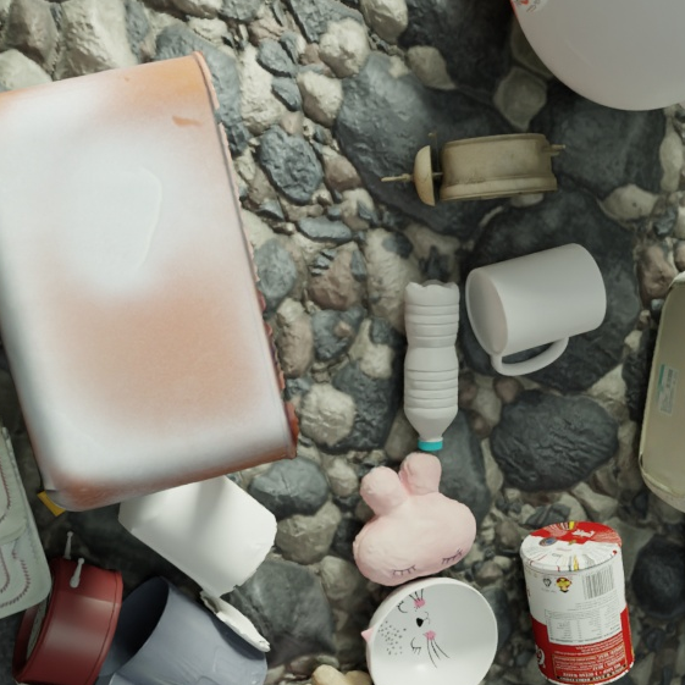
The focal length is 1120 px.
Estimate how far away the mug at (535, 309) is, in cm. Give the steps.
Edge pixels: (471, 330), (606, 293)
Real size ≈ 11.5 cm
Apparent size = √((606 − 471)² + (330 − 293)²) = 140 px
Depth = focal length × real size ÷ apparent size = 1120 × 11.5 ÷ 140 = 92.0 cm
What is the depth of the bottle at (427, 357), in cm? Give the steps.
Edge pixels: (432, 282), (430, 452)
Real size ≈ 13.7 cm
Apparent size = √((432 − 430)² + (452 − 282)²) = 170 px
Depth = focal length × real size ÷ apparent size = 1120 × 13.7 ÷ 170 = 90.3 cm
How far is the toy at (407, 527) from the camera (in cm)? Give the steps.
Edge pixels: (414, 452), (414, 579)
Real size ≈ 10.4 cm
Apparent size = 579 − 452 = 127 px
Depth = focal length × real size ÷ apparent size = 1120 × 10.4 ÷ 127 = 91.7 cm
